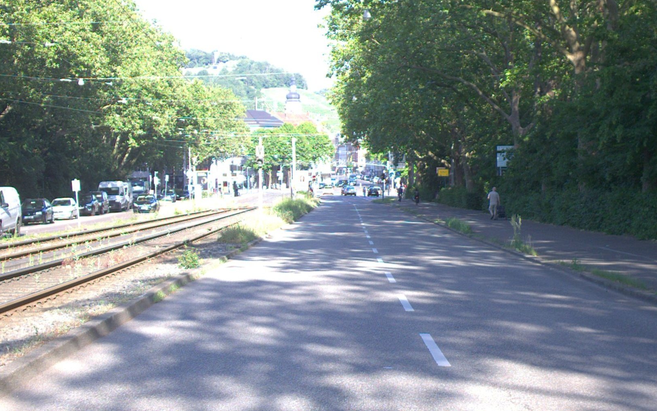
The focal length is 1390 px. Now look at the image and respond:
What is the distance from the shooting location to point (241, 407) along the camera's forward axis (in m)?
10.2

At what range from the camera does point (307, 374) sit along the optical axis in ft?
39.7

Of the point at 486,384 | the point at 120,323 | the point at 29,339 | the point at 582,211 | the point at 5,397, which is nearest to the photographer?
the point at 5,397

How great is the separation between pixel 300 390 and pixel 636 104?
94.2ft

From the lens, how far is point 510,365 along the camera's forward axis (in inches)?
511

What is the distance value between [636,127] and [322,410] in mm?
29311

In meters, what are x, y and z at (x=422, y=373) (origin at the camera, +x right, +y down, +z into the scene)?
(0.83, 1.47, 12.28)

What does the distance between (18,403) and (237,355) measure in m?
3.57

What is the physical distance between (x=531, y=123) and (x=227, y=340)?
6248cm

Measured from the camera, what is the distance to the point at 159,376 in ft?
38.9

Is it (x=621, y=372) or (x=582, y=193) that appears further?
(x=582, y=193)

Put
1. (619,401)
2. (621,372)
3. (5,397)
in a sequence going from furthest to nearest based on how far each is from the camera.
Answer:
(621,372)
(619,401)
(5,397)

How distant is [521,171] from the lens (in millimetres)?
72833

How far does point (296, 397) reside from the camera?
35.1 ft

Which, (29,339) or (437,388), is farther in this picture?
(29,339)

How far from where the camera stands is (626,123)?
125 feet

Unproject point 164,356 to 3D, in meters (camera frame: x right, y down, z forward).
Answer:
(-1.56, 1.43, 13.26)

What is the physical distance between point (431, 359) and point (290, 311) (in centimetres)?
524

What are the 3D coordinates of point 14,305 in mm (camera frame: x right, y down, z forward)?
(-4301, 1357, 19055)

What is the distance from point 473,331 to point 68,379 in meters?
5.97

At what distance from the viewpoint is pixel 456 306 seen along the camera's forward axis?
19.8m

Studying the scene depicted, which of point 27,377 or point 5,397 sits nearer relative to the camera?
point 5,397

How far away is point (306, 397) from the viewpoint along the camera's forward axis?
35.2ft
